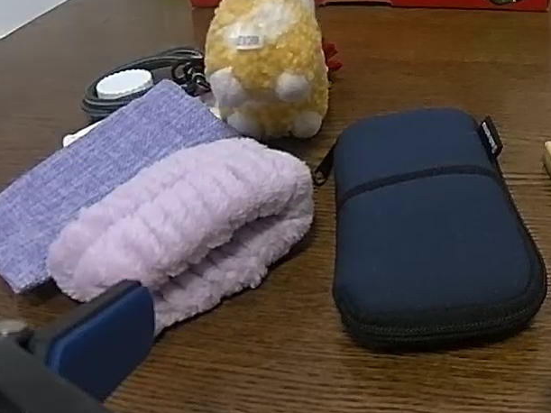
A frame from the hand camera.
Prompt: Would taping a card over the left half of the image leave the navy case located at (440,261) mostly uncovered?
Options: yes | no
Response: yes

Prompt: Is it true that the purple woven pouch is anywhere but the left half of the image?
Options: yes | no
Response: no

